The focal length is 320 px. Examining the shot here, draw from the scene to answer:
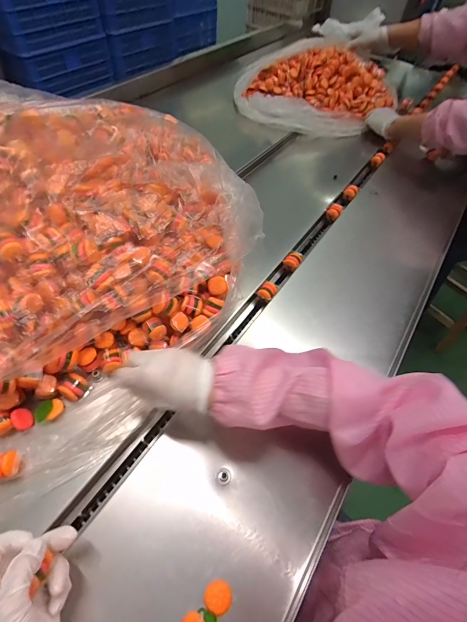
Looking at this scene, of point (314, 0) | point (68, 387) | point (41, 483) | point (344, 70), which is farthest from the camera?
point (314, 0)

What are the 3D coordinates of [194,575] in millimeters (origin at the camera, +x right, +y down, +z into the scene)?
(-46, 311, 371)

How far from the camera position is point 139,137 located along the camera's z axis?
0.550m

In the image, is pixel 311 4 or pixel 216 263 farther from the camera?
pixel 311 4

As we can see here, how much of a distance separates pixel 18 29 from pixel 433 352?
261.2 cm

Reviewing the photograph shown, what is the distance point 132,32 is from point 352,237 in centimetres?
193.2

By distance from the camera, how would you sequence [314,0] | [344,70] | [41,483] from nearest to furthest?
[41,483] → [344,70] → [314,0]

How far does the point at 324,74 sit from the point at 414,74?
2.117 feet

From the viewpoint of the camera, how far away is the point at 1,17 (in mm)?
1537

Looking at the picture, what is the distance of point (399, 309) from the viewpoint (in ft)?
4.362

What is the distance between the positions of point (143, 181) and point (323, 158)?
26.50 inches

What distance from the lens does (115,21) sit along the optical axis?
1.838 m

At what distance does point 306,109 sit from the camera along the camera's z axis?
0.878 meters

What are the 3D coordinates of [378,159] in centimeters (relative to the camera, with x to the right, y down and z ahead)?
(40.0, -42.0, 87.1)

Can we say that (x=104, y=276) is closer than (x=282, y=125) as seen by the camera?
Yes

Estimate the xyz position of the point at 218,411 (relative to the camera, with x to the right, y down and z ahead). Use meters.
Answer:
(-0.016, 0.107, 0.336)

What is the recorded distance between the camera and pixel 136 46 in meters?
2.018

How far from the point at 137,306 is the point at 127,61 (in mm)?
2294

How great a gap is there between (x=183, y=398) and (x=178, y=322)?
0.170 metres

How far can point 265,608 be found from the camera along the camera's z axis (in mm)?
365

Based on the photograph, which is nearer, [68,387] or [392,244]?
[68,387]

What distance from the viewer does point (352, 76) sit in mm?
1009

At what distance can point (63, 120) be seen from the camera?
20.41 inches
